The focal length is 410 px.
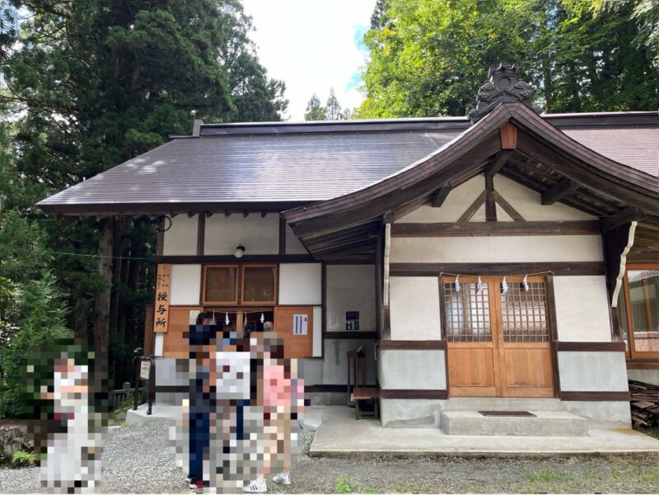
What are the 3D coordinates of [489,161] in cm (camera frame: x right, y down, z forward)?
(235, -127, 596)

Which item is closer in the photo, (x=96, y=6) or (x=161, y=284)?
(x=161, y=284)

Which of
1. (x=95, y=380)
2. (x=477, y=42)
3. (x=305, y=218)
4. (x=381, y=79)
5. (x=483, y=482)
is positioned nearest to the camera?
(x=95, y=380)

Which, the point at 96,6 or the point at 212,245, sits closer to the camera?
the point at 212,245

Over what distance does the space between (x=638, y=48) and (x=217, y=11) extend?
15.3m

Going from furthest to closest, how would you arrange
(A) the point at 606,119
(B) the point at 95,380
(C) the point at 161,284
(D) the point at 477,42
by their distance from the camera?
(D) the point at 477,42
(A) the point at 606,119
(C) the point at 161,284
(B) the point at 95,380

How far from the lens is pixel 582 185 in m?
5.38

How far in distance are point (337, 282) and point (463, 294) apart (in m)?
2.48

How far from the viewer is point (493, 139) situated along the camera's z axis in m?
5.43

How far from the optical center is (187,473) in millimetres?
4430

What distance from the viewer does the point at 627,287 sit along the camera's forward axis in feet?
26.0

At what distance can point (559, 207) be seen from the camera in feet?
20.4

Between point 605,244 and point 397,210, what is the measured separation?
3.21 meters

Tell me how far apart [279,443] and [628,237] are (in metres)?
5.25

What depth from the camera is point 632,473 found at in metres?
4.37

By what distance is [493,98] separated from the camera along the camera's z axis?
6.19 meters

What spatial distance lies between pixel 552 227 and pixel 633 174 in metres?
1.27

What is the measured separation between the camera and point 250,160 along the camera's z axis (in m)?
9.39

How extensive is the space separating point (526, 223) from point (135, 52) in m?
12.2

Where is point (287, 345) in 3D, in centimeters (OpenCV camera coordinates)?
(-80, 185, 769)

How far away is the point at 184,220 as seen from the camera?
8133 mm

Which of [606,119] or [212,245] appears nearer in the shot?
[212,245]

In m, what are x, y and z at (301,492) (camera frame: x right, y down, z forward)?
(-0.27, 2.38, 3.95)
